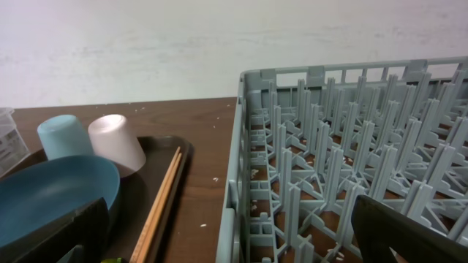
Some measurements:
How far are the gripper fingertips from the light-blue bowl at (66,182)? Measure in mm. Roughly is fine. Reply in plain English. Answer: Close to 366 mm.
What's the approach distance from the fingertips to the brown serving tray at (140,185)? Measure in mm. Roughly is fine. Reply in plain English. Answer: Something like 218 mm.
can u tell if the brown serving tray is left or right of gripper
Reply in plain English. Answer: For the brown serving tray, it's left.
